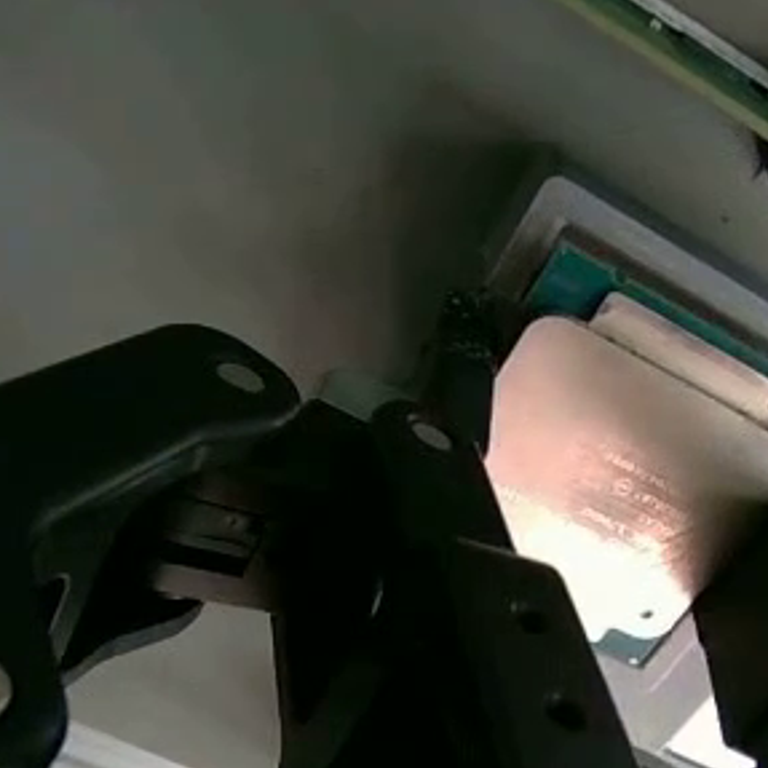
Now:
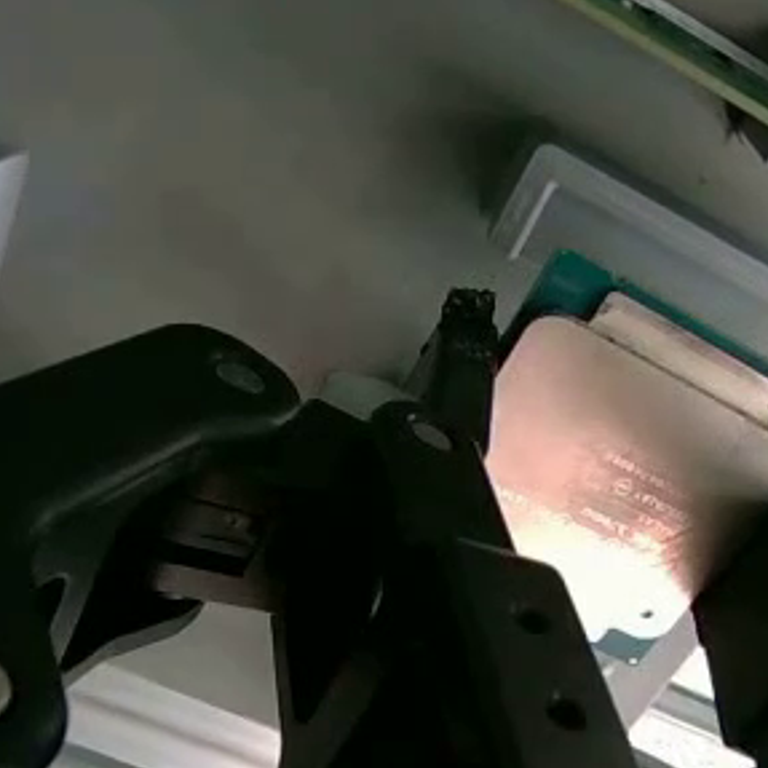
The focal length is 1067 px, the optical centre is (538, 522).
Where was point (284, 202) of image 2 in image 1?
[261, 225]
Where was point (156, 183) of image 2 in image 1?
[117, 199]
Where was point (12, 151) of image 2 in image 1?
out of view
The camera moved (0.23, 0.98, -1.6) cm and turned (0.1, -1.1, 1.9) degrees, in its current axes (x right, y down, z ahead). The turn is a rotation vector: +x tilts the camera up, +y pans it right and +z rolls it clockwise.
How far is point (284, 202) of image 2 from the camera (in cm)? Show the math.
Same point in image 1: (261, 225)
Lens distortion: small
Without the rotation = (261, 225) rotated by (-0.1, 1.1, -1.9) degrees = (273, 237)
Parallax in y = 237 − 202 = 35 px
Pixels from centre = 237 − 522 = -285 px
Depth = (focal length × move down − pixels from centre × move ahead) ÷ parallax = (1067 × 0.98 − (-285) × (-1.6)) ÷ 35 = (1045.66 − 456) ÷ 35 = 589.66 ÷ 35 = 16.8 cm
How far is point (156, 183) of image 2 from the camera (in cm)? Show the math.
Same point in image 1: (117, 199)
Lens distortion: small
Without the rotation = (117, 199) rotated by (-0.1, 1.1, -1.9) degrees = (130, 217)
Parallax in y = 217 − 183 = 34 px
Pixels from centre = 217 − 522 = -305 px
Depth = (focal length × move down − pixels from centre × move ahead) ÷ parallax = (1067 × 0.98 − (-305) × (-1.6)) ÷ 34 = (1045.66 − 488) ÷ 34 = 557.66 ÷ 34 = 16.4 cm
